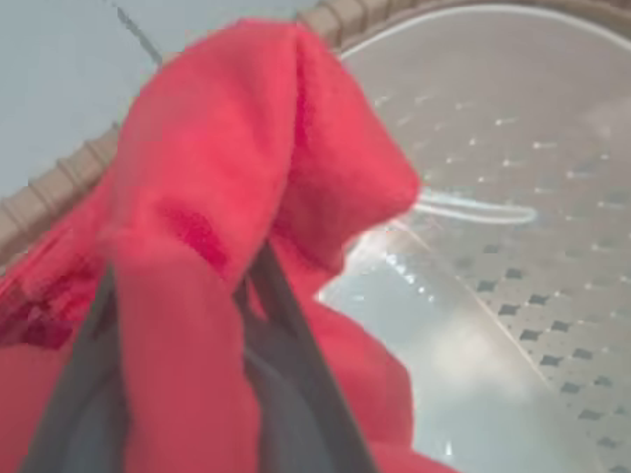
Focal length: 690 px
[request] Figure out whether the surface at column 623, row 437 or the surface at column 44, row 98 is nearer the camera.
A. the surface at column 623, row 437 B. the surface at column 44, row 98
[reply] A
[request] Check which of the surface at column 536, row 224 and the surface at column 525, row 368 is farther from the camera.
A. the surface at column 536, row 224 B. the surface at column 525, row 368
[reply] B
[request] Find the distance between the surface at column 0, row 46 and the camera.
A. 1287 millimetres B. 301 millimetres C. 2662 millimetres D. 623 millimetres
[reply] B
